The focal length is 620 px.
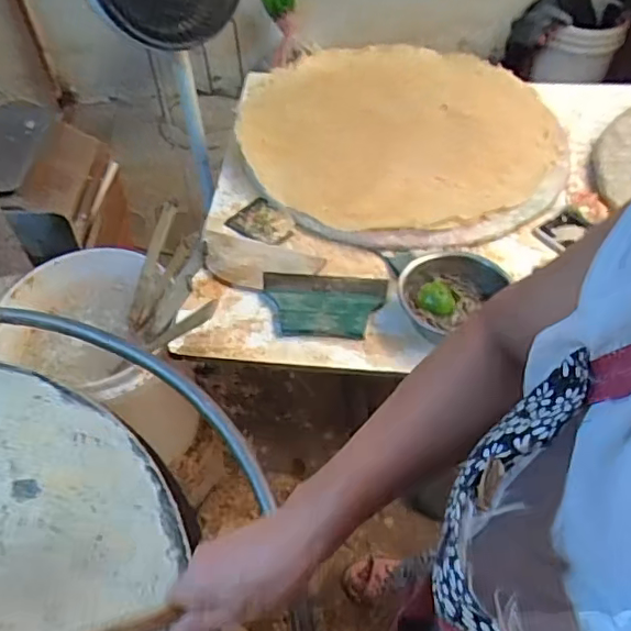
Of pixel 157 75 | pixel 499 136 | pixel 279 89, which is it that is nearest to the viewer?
pixel 499 136

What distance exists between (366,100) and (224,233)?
43.5cm

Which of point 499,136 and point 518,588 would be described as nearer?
point 518,588

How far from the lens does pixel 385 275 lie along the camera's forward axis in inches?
38.56

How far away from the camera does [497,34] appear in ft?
7.591

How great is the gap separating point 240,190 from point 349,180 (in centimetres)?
19.9

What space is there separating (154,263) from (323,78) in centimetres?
59.8

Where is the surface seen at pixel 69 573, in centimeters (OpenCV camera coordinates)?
(-21.1, 22.2, 52.9)

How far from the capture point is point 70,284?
103.4 centimetres

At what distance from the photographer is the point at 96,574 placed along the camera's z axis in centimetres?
52.8

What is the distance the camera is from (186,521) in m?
0.560

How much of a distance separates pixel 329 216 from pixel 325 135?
21.5 centimetres

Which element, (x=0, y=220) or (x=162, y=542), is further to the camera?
(x=0, y=220)

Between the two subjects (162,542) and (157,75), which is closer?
(162,542)

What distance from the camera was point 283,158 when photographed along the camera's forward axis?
3.717 feet

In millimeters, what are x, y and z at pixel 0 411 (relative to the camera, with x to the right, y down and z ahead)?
(-324, 99, 633)

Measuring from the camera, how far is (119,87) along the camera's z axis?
2.490 metres

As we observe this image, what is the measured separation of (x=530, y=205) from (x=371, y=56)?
1.720ft

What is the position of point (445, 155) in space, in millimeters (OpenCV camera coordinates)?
(239, -293, 1129)

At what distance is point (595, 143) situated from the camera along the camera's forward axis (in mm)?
1179

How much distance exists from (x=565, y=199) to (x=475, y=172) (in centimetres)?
16.2

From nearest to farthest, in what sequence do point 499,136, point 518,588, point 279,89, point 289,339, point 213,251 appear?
1. point 518,588
2. point 289,339
3. point 213,251
4. point 499,136
5. point 279,89

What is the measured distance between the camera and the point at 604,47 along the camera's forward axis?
2.116 meters
